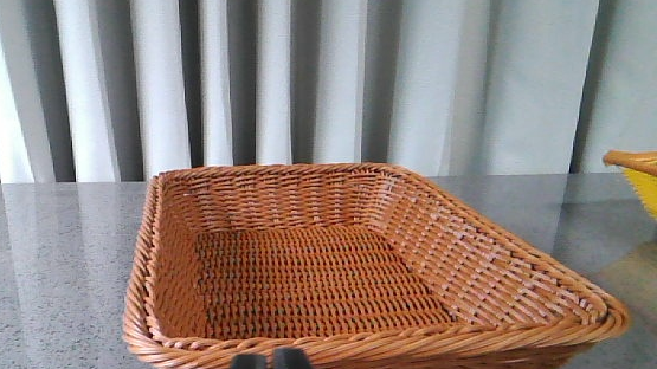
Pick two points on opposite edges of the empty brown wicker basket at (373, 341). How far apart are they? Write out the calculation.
Real size ≈ 24.6 cm
Edges: (130, 277), (629, 316)
Size in pixels = √((629 - 130)² + (316 - 277)²) = 501 px
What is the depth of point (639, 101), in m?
0.743
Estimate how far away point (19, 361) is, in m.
0.352
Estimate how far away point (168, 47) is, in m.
0.700
